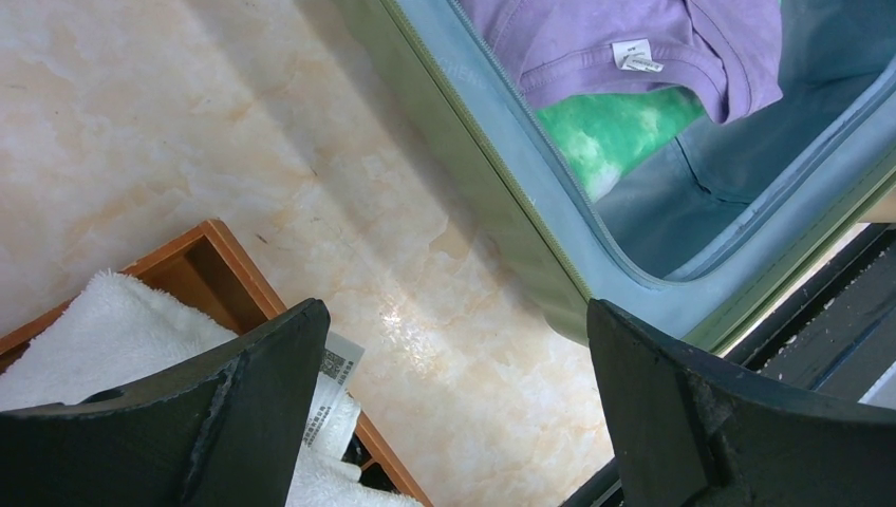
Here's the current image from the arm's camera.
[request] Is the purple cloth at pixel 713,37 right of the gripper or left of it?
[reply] right
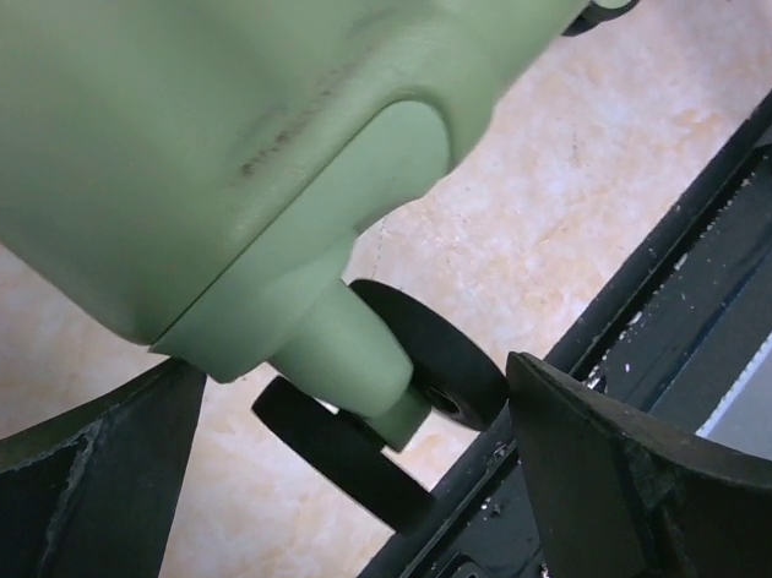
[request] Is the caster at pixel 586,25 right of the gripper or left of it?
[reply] right
